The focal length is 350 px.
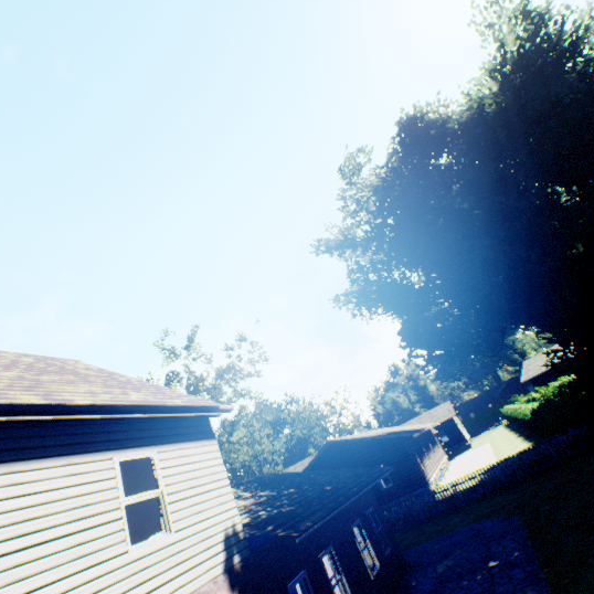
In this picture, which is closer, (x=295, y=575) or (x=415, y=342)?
(x=295, y=575)

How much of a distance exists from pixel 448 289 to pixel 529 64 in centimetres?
1628

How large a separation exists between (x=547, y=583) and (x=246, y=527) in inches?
299

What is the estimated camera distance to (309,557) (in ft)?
32.0

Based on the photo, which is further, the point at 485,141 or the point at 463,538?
the point at 485,141

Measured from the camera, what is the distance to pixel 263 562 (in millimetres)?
8172

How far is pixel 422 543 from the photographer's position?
17.1 m

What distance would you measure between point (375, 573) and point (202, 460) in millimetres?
8434

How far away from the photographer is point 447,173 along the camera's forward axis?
94.0ft

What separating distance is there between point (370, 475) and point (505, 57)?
81.7 feet

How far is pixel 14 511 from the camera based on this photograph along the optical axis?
15.6ft

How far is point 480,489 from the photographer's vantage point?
67.0 ft

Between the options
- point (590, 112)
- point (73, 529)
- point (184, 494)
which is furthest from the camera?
point (590, 112)

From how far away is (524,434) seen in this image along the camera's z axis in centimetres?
3691

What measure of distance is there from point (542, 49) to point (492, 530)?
25.9 m

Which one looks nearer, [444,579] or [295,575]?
[295,575]

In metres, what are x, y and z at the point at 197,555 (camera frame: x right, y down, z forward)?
(-1.93, 4.98, 6.79)

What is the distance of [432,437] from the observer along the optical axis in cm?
4244

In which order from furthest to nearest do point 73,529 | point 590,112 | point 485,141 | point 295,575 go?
point 485,141 > point 590,112 > point 295,575 > point 73,529

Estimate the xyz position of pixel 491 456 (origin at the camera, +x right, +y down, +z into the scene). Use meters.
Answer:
(17.81, 14.62, 33.09)

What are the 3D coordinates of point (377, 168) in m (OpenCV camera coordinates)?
(6.43, -10.43, 28.73)

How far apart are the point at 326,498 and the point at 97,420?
24.8 ft

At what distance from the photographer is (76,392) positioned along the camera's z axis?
7.06 m
